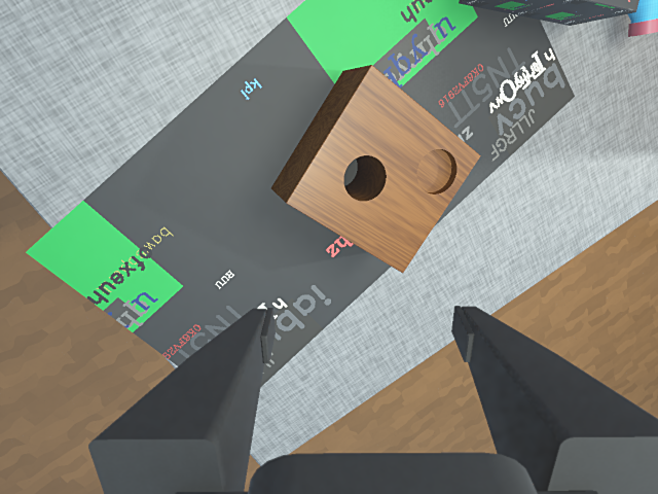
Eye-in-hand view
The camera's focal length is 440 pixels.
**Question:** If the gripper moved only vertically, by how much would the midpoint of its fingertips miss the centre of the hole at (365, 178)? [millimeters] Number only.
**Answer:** 89

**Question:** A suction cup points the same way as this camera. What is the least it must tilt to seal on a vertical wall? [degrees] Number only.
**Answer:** 65

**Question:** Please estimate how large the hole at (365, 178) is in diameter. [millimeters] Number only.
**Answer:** 40

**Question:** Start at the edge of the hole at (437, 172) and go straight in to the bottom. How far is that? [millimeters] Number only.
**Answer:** 9

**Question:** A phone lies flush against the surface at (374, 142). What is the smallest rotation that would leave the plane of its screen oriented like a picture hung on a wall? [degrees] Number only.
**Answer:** 90

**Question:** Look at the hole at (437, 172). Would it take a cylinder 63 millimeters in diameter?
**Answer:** nope

